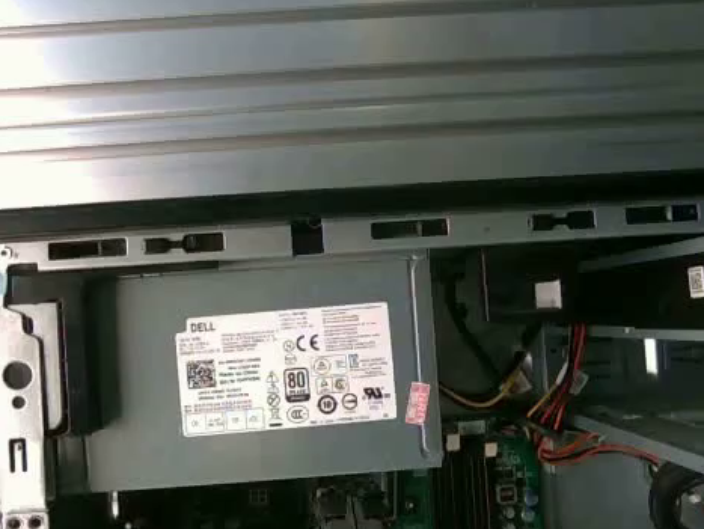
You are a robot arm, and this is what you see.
Q1. How big is the depth gap between the point at 181,136 and the point at 314,326? Answer in centimetres. A rough figure will do. Number only.
A1. 16

Q2. Please report the distance between the lens and the point at 391,32. Answer in centimetres. A rough figure will do. Number only.
A2. 39

Q3. I need the actual distance from the point at 391,32 to the point at 320,246, not the on-screen one. Answer in centimetres. A rough figure will do. Number only.
A3. 23

Q4. Report the depth value at the point at 320,246. Answer in centimetres. A rough figure will do. Number only.
A4. 21

